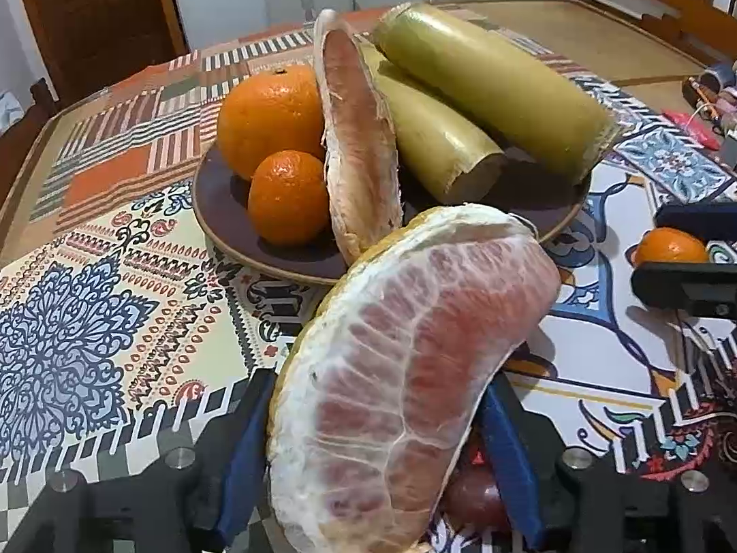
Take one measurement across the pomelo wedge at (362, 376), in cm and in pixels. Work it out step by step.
True span ≈ 5.0 cm
Edges: (295, 342), (469, 430)
Span in the image = √((469 − 295)² + (430 − 342)²) = 195 px
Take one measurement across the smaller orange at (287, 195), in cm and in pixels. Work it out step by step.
True span ≈ 3.6 cm
Edges: (286, 150), (289, 246)
Span in the image = √((289 − 286)² + (246 − 150)²) = 96 px
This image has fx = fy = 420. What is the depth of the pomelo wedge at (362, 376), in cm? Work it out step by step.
Distance from the camera = focal length × true span / span in the image = 420 × 5.0 / 195 = 10.8 cm
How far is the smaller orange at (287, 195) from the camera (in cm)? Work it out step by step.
Distance from the camera = focal length × true span / span in the image = 420 × 3.6 / 96 = 15.8 cm
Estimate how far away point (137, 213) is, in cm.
21.8
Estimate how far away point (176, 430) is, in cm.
12.8
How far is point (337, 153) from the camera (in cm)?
13.5
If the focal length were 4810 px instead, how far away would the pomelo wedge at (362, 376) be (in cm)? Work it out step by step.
Distance from the camera = focal length × true span / span in the image = 4810 × 5.0 / 195 = 123.3 cm
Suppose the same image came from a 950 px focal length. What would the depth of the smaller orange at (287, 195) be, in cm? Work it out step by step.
Distance from the camera = focal length × true span / span in the image = 950 × 3.6 / 96 = 35.6 cm
